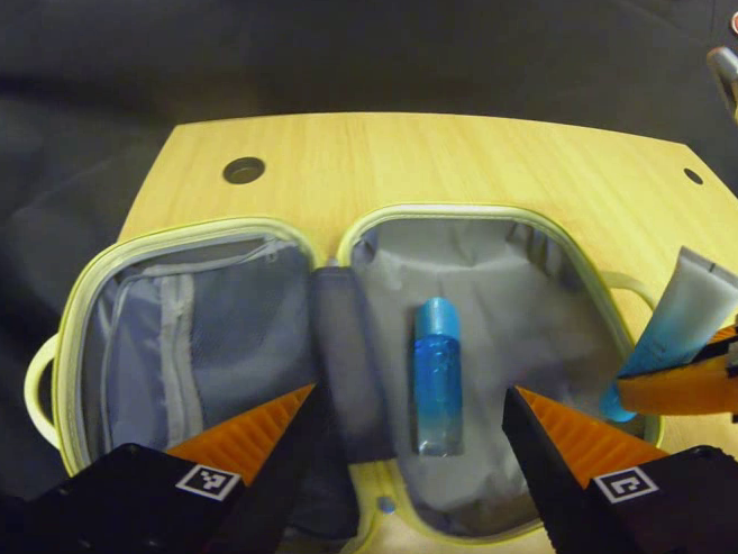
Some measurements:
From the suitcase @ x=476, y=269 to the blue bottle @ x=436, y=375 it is 15.7 cm.
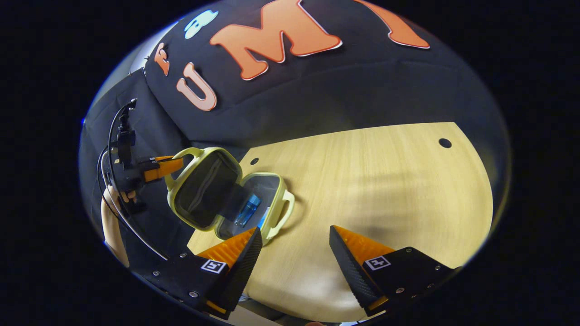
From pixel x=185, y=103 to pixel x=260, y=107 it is 45.1 cm.
